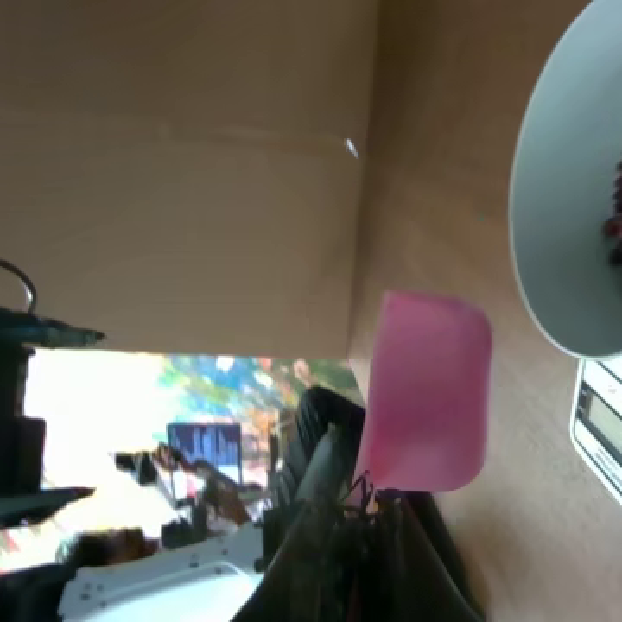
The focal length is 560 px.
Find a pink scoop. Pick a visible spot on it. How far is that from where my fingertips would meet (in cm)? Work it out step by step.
Where the fingertips would meet: at (367, 515), depth: about 9.5 cm
Pink scoop: at (425, 432), depth: about 11.0 cm
Forward = object depth - fingertip depth = 11.0 - 9.5 = 1.5 cm
Right of the fingertips: about 1.1 cm
Down from the fingertips: about -1.1 cm
Straight-line distance = sqrt(forward^2 + right^2 + down^2) = sqrt(1.5^2 + 1.1^2 + (-1.1)^2) = 2.2 cm
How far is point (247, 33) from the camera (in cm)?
87.9
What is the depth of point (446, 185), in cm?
56.9
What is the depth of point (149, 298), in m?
0.990
